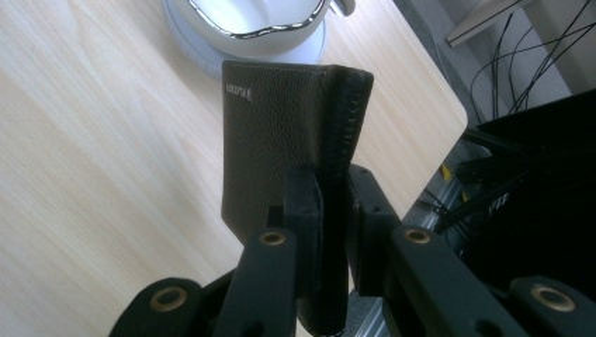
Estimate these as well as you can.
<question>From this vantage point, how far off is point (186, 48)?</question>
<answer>10.6 inches</answer>
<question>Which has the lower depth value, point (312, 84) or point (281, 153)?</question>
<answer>Point (312, 84)</answer>
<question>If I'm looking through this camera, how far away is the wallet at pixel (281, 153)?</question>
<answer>5.1 inches</answer>
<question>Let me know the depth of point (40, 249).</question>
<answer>8.4 inches</answer>
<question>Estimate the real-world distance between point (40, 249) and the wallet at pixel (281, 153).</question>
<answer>8.0 inches</answer>
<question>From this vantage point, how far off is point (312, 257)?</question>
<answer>3.0 inches</answer>
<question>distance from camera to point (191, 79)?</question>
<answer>10.8 inches</answer>
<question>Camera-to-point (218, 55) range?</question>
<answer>10.7 inches</answer>
